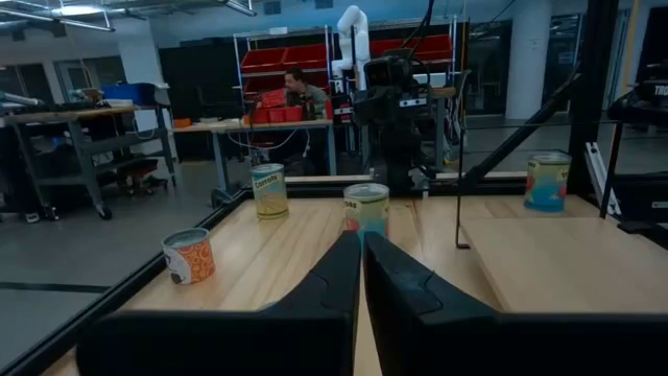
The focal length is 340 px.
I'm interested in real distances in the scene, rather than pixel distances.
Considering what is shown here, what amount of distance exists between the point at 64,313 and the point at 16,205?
265.8 centimetres

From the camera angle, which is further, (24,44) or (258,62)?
(24,44)

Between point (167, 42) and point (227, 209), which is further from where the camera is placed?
point (167, 42)

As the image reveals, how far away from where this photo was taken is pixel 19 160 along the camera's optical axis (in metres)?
3.626

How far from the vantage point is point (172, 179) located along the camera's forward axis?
15.029 feet

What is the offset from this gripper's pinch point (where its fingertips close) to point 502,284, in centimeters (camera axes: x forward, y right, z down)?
(24.6, 16.5, 7.9)

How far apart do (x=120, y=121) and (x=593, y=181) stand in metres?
4.465

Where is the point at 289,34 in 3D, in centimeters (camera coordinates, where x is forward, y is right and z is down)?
(395.7, -55.4, -184.4)

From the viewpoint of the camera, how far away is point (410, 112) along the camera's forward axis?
579 mm

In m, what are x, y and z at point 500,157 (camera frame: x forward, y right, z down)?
(0.680, 0.331, -0.070)

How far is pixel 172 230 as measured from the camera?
3.171m

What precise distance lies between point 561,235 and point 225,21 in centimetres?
502.2

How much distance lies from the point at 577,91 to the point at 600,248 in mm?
370

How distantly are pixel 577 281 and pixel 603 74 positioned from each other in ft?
1.547

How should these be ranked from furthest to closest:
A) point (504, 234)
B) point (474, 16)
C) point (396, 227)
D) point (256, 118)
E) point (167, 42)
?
point (167, 42) > point (474, 16) > point (256, 118) > point (396, 227) > point (504, 234)

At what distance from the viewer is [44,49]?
4.587 meters

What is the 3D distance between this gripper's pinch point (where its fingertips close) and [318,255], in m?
0.432

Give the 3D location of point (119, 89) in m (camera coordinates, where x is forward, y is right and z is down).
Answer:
(3.712, -2.409, -1.138)

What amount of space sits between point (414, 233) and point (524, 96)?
452.5 cm

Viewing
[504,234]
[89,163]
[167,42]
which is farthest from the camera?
[167,42]

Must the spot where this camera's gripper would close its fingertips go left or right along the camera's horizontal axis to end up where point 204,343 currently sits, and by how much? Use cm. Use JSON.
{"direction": "left", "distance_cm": 2.4}

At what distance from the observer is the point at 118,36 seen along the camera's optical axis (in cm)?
470.5

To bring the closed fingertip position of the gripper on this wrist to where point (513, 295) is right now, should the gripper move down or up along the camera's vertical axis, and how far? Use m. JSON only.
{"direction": "down", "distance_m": 0.084}

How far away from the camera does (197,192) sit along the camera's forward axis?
4250 mm

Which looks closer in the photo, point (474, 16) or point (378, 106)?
point (378, 106)

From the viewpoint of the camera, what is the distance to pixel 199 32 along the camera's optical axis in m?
4.583

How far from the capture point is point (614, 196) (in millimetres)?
637
